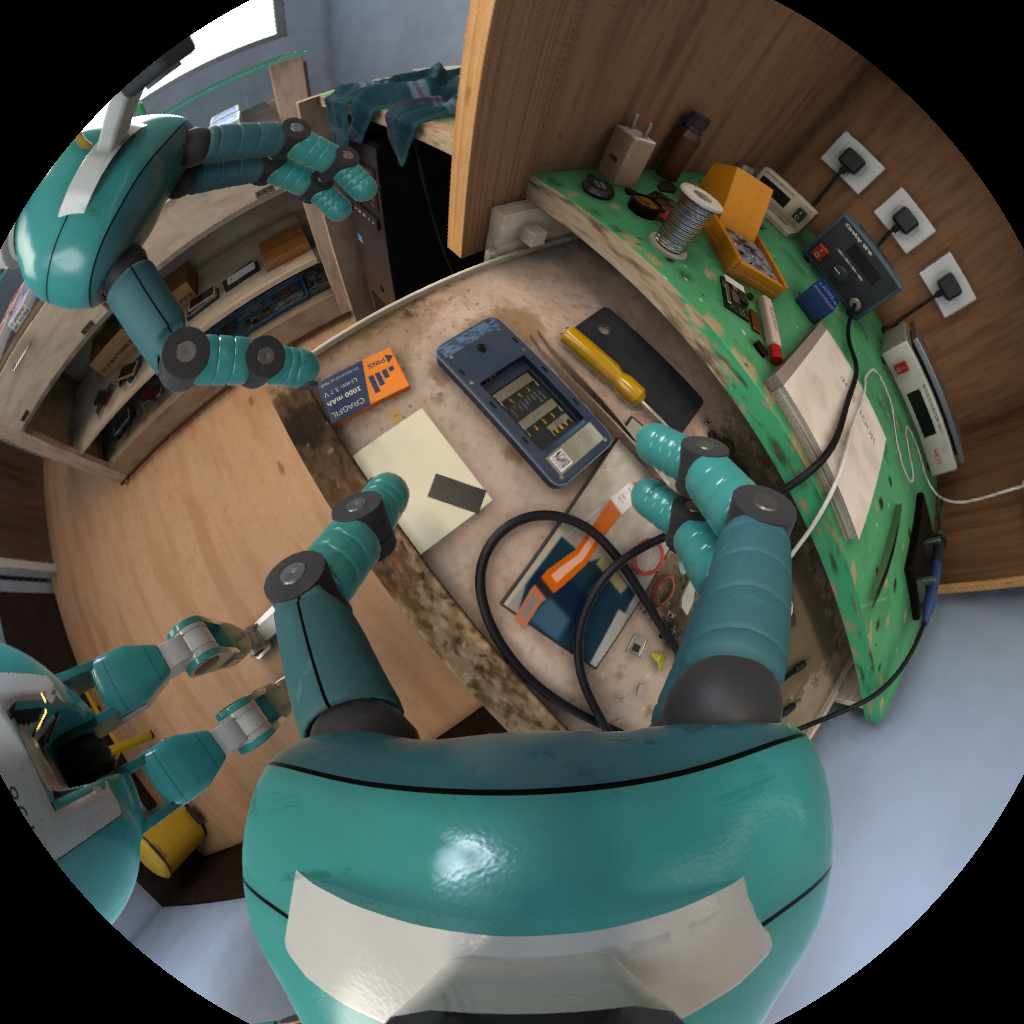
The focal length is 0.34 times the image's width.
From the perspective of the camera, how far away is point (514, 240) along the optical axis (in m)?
0.21

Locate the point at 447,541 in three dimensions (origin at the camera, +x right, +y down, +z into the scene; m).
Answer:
(-0.035, 0.016, 0.188)

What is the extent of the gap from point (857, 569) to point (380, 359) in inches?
14.22

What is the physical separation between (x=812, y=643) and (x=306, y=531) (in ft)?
3.87

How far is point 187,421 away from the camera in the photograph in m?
0.90

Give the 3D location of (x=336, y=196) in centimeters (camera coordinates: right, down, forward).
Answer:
(-9.6, -17.3, 11.6)

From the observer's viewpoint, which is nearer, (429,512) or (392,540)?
(392,540)

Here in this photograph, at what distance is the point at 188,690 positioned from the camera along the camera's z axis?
30.02 inches

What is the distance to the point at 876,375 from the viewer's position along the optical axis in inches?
8.74

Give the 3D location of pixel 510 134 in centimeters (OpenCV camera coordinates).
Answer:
(-0.1, -23.5, 12.3)

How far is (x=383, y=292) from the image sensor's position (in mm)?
643

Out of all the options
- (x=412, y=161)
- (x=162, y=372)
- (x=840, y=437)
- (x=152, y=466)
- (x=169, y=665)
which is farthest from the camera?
(x=152, y=466)

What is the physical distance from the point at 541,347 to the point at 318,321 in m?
1.22

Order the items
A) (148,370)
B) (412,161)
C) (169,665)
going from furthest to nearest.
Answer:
(148,370), (169,665), (412,161)

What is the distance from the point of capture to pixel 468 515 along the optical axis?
0.621ft

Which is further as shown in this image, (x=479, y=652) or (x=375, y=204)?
(x=375, y=204)

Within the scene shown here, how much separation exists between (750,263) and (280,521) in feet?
4.01

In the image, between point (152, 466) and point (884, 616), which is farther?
point (152, 466)

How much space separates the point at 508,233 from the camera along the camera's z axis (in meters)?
0.20

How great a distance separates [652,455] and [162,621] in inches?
62.50

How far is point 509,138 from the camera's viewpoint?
0.13m

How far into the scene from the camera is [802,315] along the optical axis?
196mm

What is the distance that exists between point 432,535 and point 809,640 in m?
0.34
